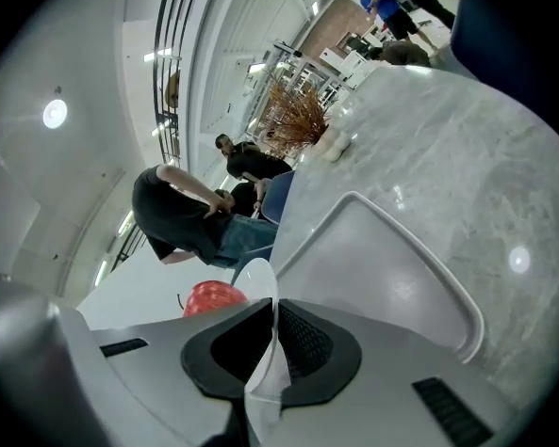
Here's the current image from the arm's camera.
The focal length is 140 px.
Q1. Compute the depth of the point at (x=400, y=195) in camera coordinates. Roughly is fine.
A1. 0.17 m.

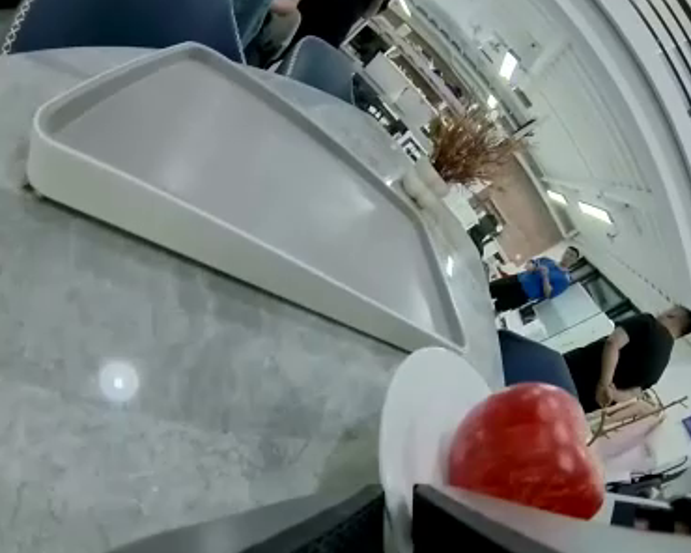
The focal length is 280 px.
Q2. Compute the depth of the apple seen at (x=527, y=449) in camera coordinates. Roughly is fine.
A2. 0.09 m.

